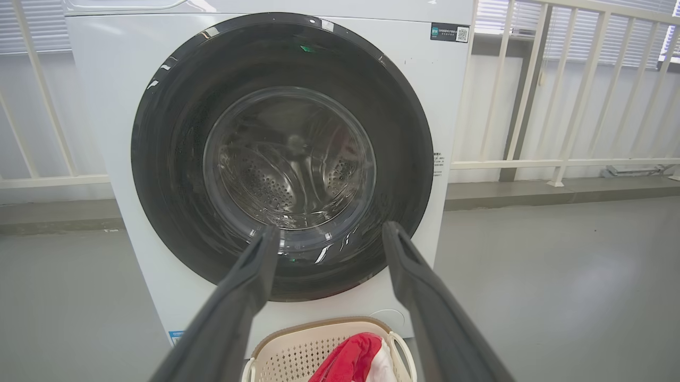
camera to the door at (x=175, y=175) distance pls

0.410 meters

